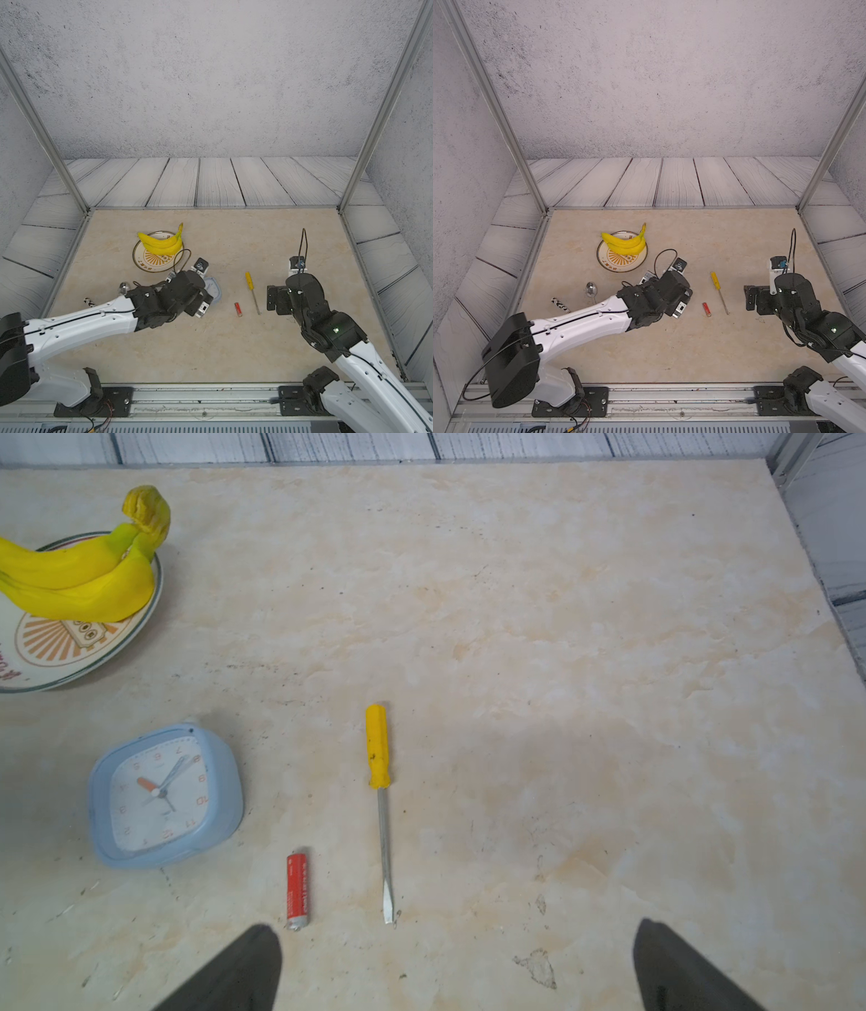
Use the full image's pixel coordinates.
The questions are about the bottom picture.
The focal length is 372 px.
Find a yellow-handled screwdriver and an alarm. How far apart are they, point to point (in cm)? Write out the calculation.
Yellow-handled screwdriver: at (379, 747), depth ≈ 30.1 cm
Alarm: at (165, 797), depth ≈ 27.1 cm
Offset across the image ≈ 15.3 cm
Depth offset = 30.1 - 27.1 = 3.0 cm
Total distance = √(offset across the image² + depth offset²) = √(15.3² + 3.0²) = 15.6 cm
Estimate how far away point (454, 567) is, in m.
0.402
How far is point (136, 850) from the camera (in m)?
0.256
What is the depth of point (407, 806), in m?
0.297
